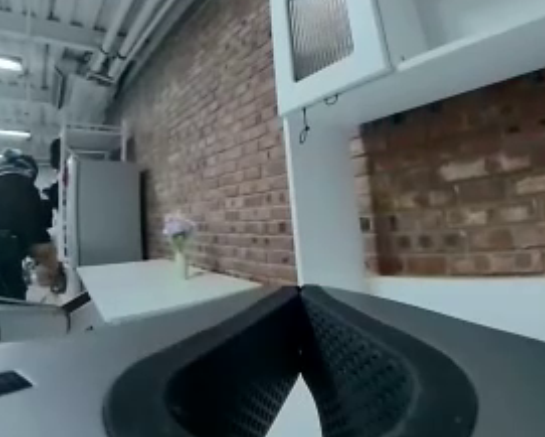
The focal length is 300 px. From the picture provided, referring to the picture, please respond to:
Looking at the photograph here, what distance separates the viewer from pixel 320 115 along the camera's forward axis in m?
0.67

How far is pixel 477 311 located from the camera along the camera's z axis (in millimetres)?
585

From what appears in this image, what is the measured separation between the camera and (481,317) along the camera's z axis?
0.57 m

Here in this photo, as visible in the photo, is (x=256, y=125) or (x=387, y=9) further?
(x=256, y=125)

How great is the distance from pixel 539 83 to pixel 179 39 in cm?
210.2

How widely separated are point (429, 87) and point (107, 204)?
7.427ft

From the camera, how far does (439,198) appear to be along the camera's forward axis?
694mm

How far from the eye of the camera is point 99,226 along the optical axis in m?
2.14

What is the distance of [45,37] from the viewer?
81.94 inches

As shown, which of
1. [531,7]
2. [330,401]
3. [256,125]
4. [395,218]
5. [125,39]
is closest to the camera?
[330,401]

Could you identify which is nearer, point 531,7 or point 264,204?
point 531,7

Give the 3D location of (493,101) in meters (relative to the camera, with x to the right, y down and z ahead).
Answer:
(0.509, -0.245, 0.547)

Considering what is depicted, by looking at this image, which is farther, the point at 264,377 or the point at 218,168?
the point at 218,168

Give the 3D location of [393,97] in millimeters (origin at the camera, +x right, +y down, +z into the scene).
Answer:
(254, -247, 567)

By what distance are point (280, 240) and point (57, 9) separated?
277.1 cm

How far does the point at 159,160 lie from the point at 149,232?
1.923 ft

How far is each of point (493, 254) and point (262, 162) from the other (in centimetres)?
89.1

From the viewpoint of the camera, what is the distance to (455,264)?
0.69 meters

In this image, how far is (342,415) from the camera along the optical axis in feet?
0.31

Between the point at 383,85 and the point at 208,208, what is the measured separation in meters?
1.25

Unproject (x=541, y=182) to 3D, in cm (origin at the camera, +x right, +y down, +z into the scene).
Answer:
(57.2, -4.4, 50.3)

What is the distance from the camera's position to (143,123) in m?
2.39

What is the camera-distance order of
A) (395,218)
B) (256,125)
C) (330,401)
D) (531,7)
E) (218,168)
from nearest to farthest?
(330,401) → (531,7) → (395,218) → (256,125) → (218,168)
